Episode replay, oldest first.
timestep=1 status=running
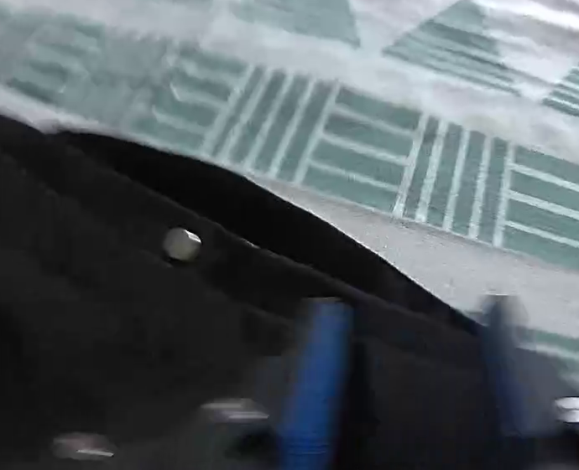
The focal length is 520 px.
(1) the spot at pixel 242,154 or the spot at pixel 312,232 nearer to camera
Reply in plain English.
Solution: The spot at pixel 312,232 is in front.
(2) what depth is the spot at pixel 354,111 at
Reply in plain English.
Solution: About 21.8 centimeters.
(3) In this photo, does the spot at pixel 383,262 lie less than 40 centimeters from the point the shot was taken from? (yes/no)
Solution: Yes
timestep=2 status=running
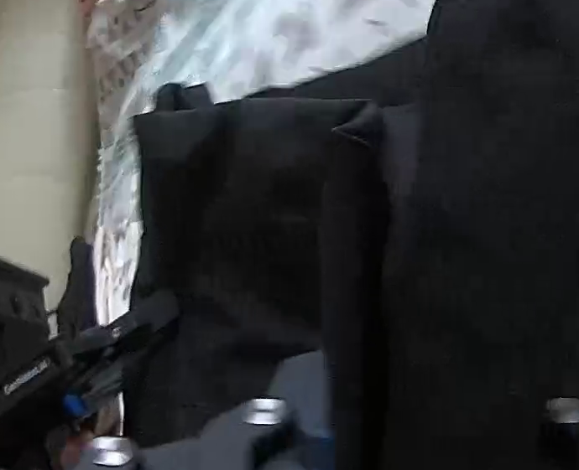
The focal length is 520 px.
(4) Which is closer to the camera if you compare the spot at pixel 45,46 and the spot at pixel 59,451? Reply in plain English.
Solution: Pretty sure it's the spot at pixel 59,451.
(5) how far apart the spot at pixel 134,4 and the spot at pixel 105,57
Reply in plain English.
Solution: It comes to 15.2 centimeters.
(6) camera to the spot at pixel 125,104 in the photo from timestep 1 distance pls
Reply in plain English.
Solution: Depth: 22.1 centimeters.
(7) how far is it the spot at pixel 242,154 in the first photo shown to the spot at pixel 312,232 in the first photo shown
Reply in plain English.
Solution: Somewhere around 5.3 centimeters.
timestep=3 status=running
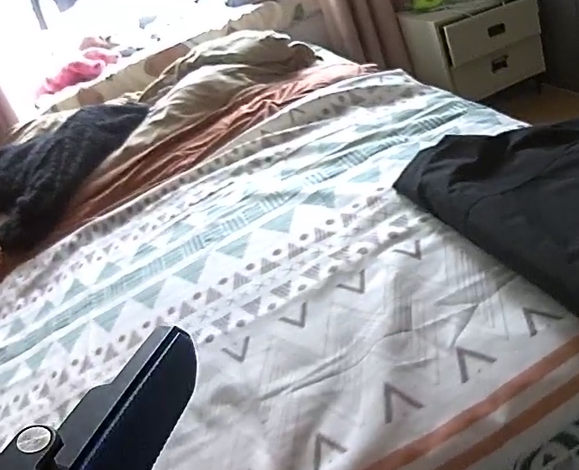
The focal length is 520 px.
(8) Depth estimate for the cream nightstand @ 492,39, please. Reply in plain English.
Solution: Roughly 160.0 centimeters from the viewpoint.
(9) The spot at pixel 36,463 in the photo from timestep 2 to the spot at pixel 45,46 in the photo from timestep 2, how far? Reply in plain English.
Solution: Close to 125.3 centimeters.
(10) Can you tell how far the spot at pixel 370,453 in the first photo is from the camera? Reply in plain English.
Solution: I'd estimate 13.5 centimeters.
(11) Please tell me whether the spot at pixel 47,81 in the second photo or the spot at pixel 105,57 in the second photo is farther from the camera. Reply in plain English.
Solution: The spot at pixel 47,81 in the second photo is the farther one.
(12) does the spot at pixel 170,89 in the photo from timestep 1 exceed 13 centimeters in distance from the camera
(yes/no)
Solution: Yes
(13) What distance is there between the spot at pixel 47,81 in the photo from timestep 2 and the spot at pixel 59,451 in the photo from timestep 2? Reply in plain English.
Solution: Straight line: 118.3 centimeters.
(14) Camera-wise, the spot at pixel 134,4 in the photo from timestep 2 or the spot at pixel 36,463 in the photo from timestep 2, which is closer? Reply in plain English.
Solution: That would be the spot at pixel 36,463 in the photo from timestep 2.
